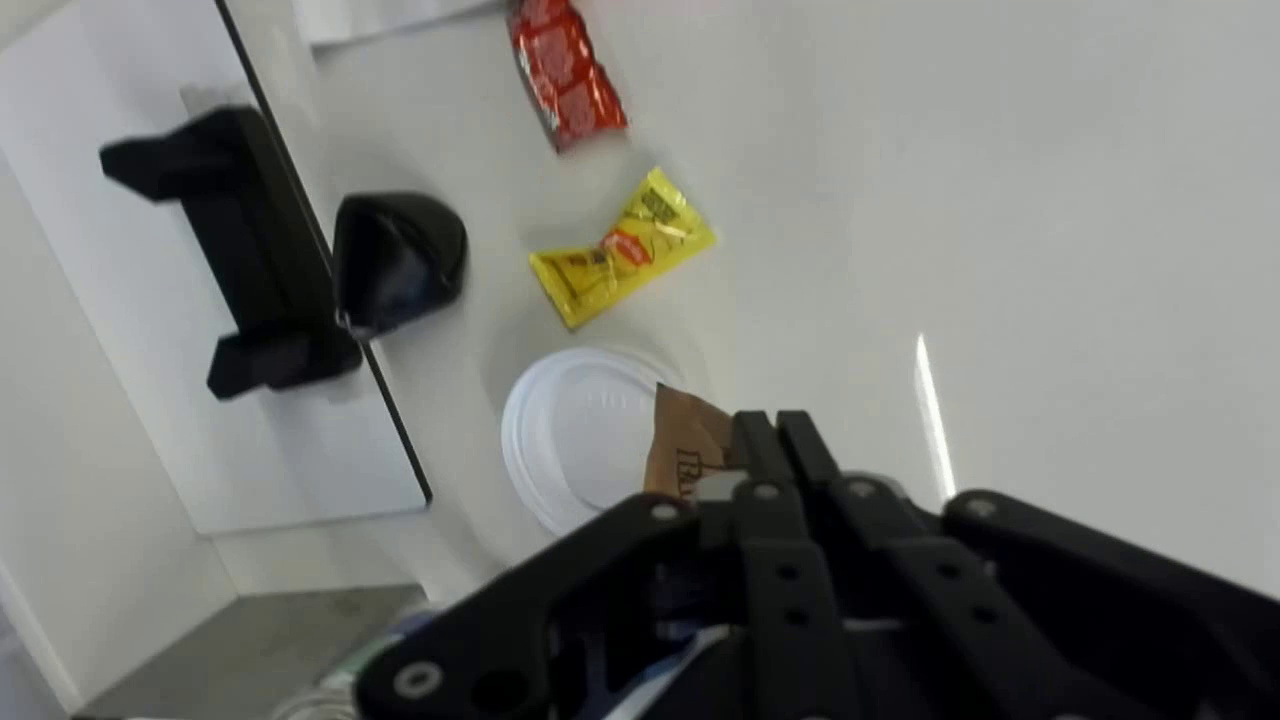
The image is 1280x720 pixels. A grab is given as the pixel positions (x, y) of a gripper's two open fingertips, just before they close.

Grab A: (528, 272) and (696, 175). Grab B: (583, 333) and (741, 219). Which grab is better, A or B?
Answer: A

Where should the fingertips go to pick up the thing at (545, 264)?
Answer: [[532, 277], [703, 187]]

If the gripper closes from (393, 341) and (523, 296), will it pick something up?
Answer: No

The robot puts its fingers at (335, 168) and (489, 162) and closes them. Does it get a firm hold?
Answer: No

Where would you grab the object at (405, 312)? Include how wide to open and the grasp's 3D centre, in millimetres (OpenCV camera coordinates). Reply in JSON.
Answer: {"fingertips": [[380, 153], [424, 354]], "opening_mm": 88, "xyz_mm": [-104, -46, 320]}

